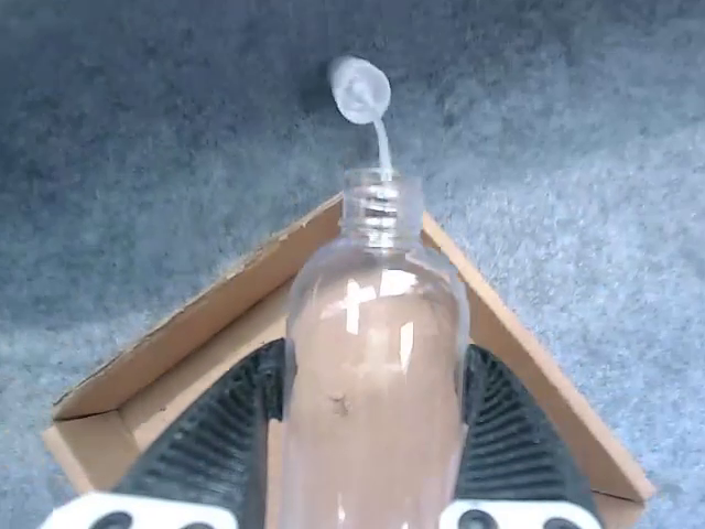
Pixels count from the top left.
1. Give the depth of point (497, 281) relative to the camera.
It's about 22.8 centimeters away.
2. What's the camera depth reading for point (4, 298)?
Around 22.0 centimeters.
3. Point (317, 165) is how far from the camera?
Point (317, 165) sits about 23.6 centimeters away.
4. Order point (423, 393) and point (587, 238) by distance to the camera: which is closest?
Point (423, 393) is the nearer one.
5. How far do you reckon point (423, 393) is from point (312, 166)?
Straight line: 15.1 centimeters.
6. What distance is point (314, 77) from the camera at?
24.4 centimeters from the camera.
7. Looking at this photo, what's the depth of point (312, 166)?
It's 23.6 centimeters away.
